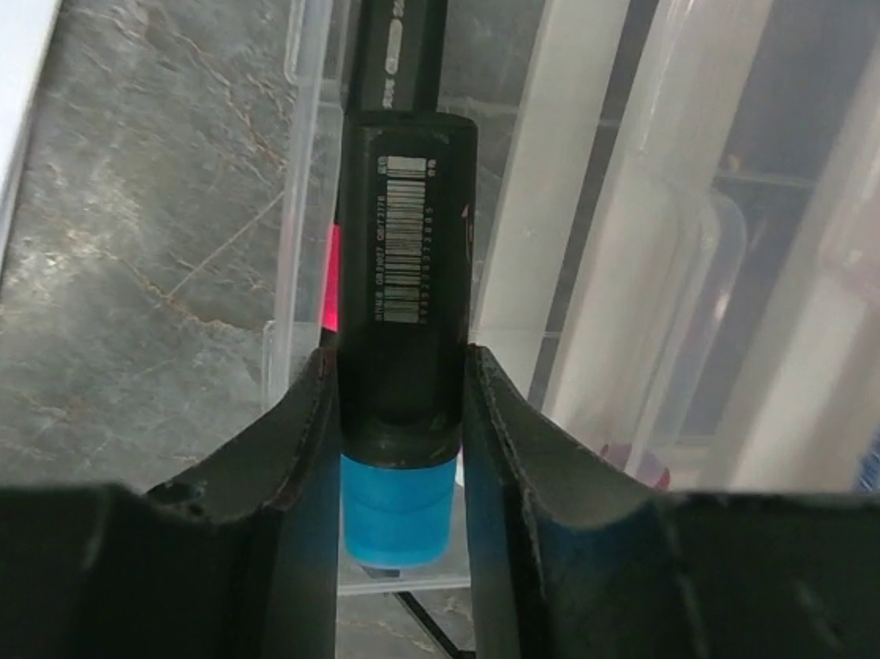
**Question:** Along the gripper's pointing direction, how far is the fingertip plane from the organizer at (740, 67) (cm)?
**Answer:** approx. 5.8 centimetres

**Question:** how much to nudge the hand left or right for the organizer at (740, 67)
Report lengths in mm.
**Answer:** 78 millimetres to the right

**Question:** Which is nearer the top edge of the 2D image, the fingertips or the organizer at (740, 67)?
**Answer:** the organizer at (740, 67)

